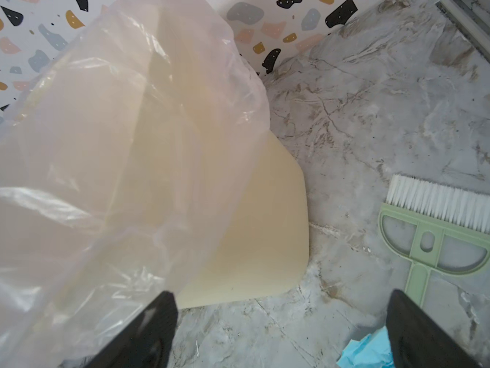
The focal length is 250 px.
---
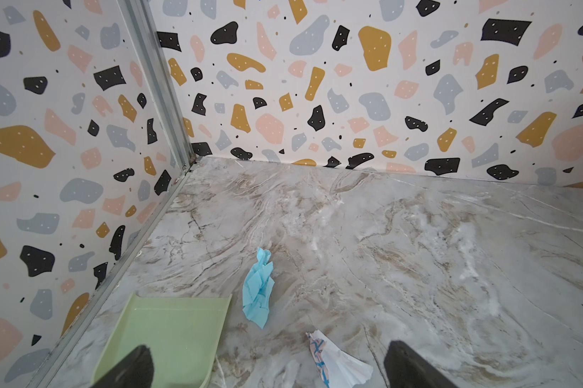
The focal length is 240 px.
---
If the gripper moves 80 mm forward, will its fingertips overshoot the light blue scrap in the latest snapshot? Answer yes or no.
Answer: No
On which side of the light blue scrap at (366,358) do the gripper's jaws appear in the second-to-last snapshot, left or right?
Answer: left
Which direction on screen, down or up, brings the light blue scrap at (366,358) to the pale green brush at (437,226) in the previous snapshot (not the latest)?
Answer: up
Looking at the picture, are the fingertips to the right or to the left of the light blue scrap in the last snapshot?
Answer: right
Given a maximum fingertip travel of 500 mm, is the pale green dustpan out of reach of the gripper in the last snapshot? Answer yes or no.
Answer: No
